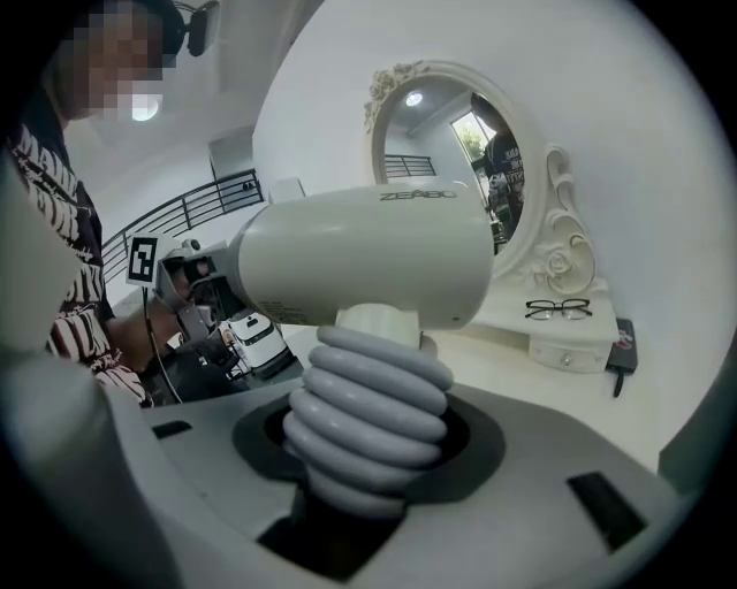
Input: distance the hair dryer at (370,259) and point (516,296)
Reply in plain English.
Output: Around 475 millimetres.
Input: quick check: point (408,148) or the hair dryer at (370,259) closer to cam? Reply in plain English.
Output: The hair dryer at (370,259), by the look of it.
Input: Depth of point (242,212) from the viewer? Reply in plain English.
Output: Around 2630 millimetres.
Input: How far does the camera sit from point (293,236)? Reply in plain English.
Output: Looks like 85 millimetres.
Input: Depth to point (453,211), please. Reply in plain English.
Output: Roughly 73 millimetres from the viewpoint.
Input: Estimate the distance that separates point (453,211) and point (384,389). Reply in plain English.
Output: Around 83 millimetres, point to point.
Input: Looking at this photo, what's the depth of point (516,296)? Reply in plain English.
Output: It's about 367 millimetres away.
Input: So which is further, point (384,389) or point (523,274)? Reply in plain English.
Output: Point (523,274) is deeper.
